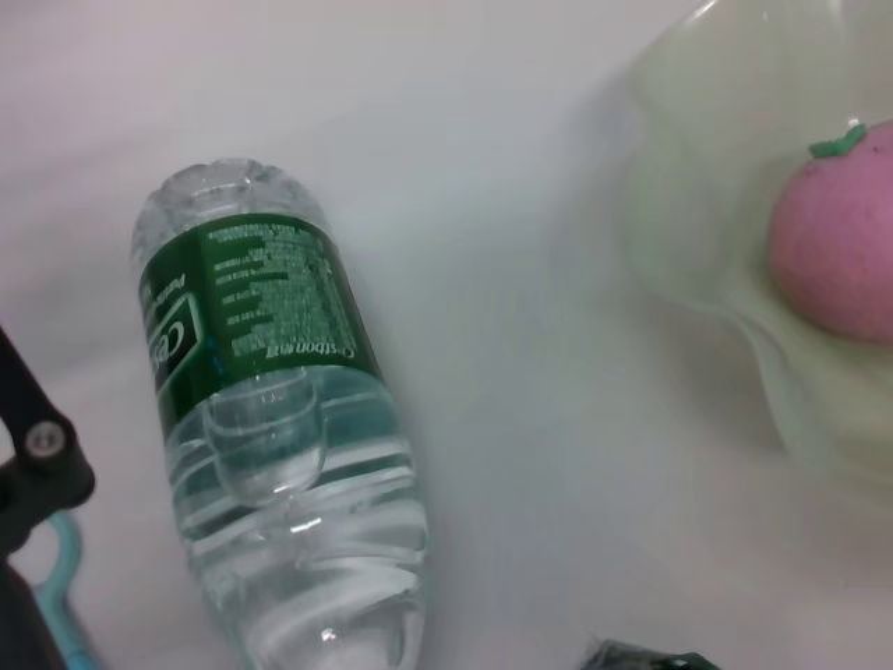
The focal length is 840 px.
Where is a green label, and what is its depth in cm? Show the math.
Pixel: (265, 300)
Opposite edges: (147, 340), (346, 285)
Apparent span = sqrt((346 - 147)^2 + (340 - 285)^2) = 206 px
Real span: about 5.5 cm
Depth = focal length * real span / apparent span = 840 * 5.5 / 206 = 22.4 cm
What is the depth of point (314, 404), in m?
0.201
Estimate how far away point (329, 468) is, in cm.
19.4
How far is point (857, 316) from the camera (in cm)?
23.3
